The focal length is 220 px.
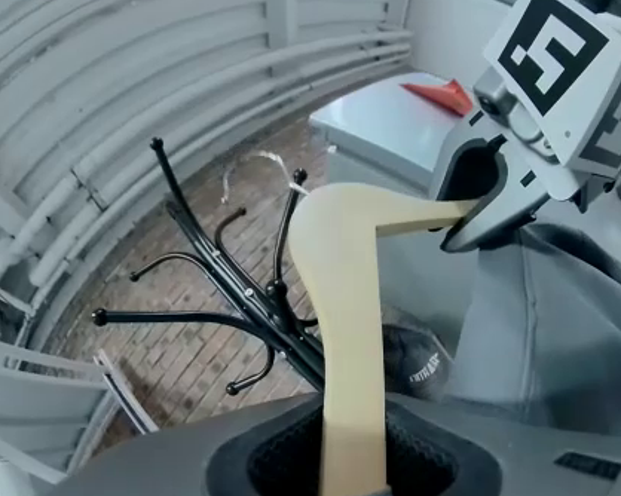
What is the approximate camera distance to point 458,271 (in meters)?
0.365

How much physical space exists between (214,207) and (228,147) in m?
0.535

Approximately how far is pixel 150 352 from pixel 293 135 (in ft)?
4.644

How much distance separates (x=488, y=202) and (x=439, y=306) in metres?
0.421

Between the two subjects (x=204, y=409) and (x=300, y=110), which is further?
(x=300, y=110)

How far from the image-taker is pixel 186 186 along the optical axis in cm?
123.9

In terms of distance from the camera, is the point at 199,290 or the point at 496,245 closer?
the point at 496,245

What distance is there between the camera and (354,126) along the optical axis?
1.078 feet

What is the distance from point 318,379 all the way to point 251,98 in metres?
1.551

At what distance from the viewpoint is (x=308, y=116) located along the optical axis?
1.575 meters

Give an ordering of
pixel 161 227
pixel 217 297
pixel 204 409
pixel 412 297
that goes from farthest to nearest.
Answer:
1. pixel 161 227
2. pixel 217 297
3. pixel 204 409
4. pixel 412 297

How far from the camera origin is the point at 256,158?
1.325m

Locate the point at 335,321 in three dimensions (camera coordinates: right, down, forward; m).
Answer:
(0.009, 0.029, 0.085)

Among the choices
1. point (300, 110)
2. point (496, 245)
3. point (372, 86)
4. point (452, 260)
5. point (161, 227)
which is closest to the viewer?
point (496, 245)

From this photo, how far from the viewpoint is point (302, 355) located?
273mm

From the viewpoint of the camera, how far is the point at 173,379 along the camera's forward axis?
0.691m

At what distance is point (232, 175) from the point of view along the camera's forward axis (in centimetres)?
124.8

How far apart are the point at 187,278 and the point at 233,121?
3.113 ft

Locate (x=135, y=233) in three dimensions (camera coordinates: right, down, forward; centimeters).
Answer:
(-93.3, -10.2, 108.3)

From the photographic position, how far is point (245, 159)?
4.340 ft

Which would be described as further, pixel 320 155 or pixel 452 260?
pixel 320 155

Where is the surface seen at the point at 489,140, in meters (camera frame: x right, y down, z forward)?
(0.124, -0.084, 0.127)

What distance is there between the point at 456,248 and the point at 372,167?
232 mm
